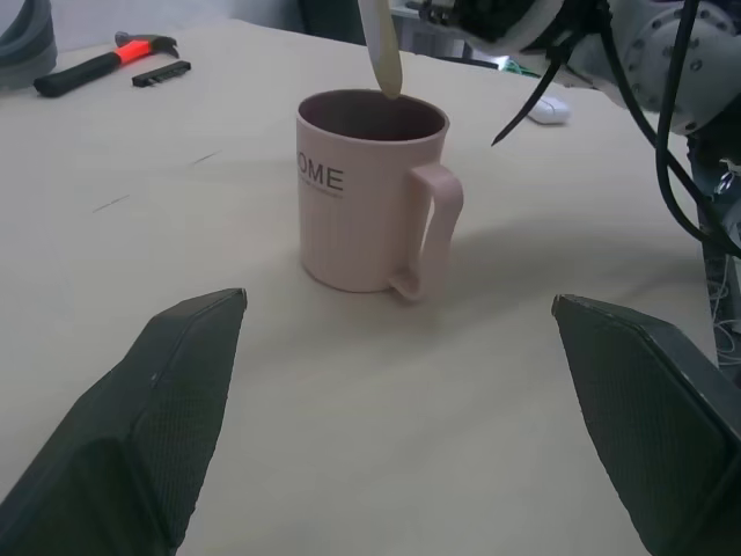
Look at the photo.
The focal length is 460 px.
Input: Does the mug at <372, 173> fit in 50 millimeters of space side to side?
Output: no
Input: I want to know how far the mug at <372, 173> is from the camera. Give it in millimeters. No need to be exact. Reply in plain English.
Output: From the viewpoint of this photo, the mug at <372, 173> is 211 millimeters away.
